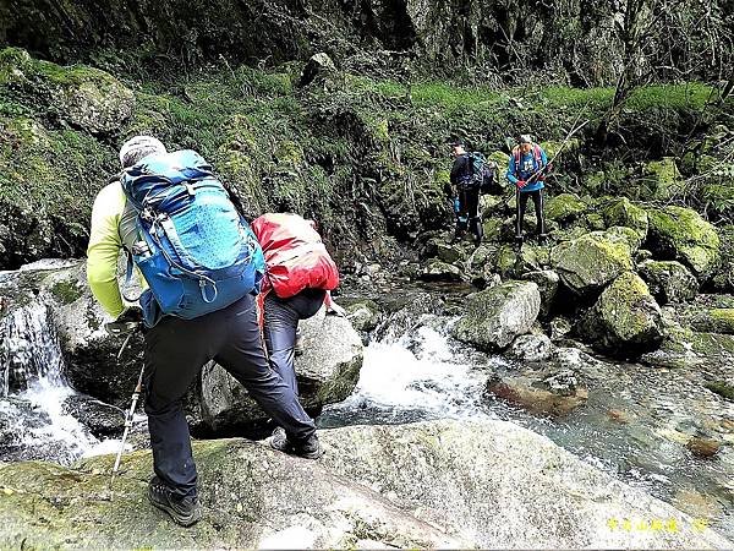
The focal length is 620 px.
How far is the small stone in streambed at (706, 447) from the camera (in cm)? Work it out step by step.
Edges: (686, 444), (720, 450)
Real size ≈ 36.1 cm
Apparent size = √((720 − 686)² + (450 − 444)²) = 35 px
Depth = focal length × real size / apparent size = 620 × 36.1 / 35 = 639.5 cm
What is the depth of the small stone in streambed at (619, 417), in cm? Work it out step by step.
Edges: (607, 412), (631, 420)
Real size ≈ 29.7 cm
Apparent size = √((631 − 607)² + (420 − 412)²) = 25 px
Depth = focal length × real size / apparent size = 620 × 29.7 / 25 = 736.6 cm
